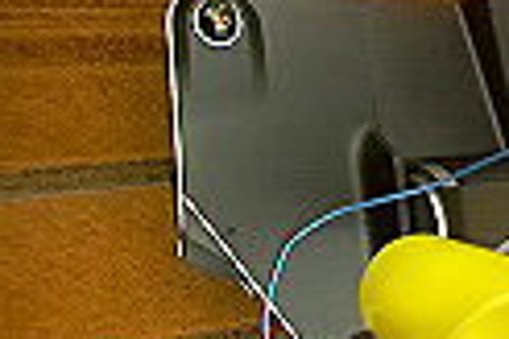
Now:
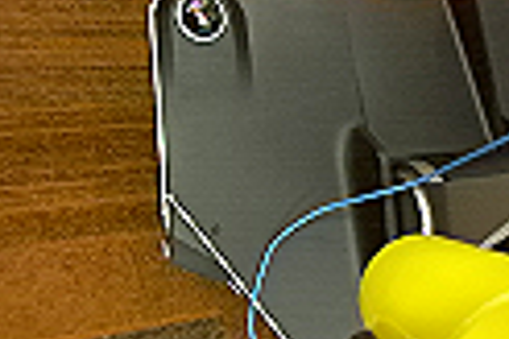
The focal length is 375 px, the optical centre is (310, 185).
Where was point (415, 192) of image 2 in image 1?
[431, 196]
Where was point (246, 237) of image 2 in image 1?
[260, 241]
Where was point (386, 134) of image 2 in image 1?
[399, 138]
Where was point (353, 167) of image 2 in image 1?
[366, 171]
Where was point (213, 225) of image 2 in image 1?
[228, 228]
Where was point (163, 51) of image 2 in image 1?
[180, 55]
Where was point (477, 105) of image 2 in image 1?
[490, 109]
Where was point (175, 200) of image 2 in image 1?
[192, 202]
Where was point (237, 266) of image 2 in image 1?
[252, 268]
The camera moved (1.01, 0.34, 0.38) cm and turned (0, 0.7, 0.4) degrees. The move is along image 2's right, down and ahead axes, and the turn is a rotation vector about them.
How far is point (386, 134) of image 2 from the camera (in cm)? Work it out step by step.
Match in image 1: (399, 138)
Lens distortion: small
Without the rotation = (399, 138) rotated by (0, -0.7, -0.4) degrees = (394, 138)
Shift in x = 394 - 386 = 8 px, too small to triangulate
Depth by eye ≈ 47.2 cm
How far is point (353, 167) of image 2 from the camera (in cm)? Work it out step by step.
Match in image 1: (366, 171)
Lens distortion: small
Without the rotation = (366, 171) rotated by (0, -0.7, -0.4) degrees = (361, 171)
Shift in x = 361 - 353 = 8 px, too small to triangulate
Depth by eye ≈ 41.3 cm
